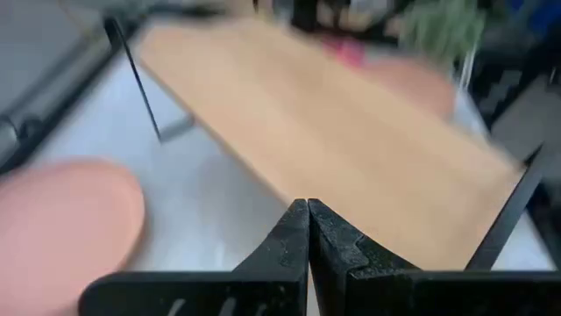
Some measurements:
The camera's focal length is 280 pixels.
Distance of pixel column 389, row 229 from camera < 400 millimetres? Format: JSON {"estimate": true}
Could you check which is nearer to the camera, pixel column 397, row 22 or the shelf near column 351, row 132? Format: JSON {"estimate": "shelf near column 351, row 132"}
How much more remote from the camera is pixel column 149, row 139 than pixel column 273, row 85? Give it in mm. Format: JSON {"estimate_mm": 132}
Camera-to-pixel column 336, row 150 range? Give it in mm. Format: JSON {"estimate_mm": 253}
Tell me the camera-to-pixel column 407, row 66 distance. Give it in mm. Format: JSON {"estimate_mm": 566}
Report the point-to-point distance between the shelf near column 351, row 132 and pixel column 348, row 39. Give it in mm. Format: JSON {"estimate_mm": 449}
